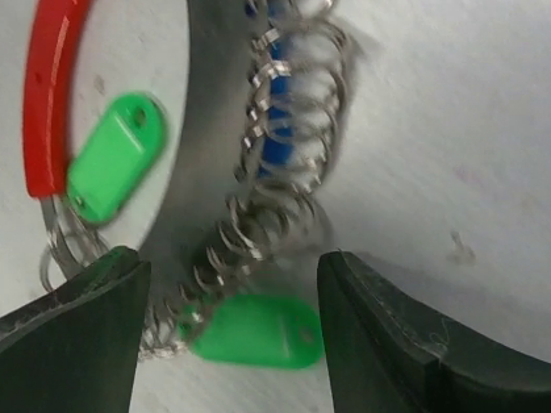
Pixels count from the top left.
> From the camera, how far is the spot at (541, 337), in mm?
Around 136 millimetres.
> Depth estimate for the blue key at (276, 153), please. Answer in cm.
Around 14.8 centimetres.
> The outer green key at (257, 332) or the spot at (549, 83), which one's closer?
The spot at (549, 83).
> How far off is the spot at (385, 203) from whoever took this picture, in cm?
Around 14.4 centimetres.
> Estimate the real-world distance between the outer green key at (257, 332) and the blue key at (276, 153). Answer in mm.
Around 53 millimetres.
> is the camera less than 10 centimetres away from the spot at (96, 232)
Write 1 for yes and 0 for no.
0
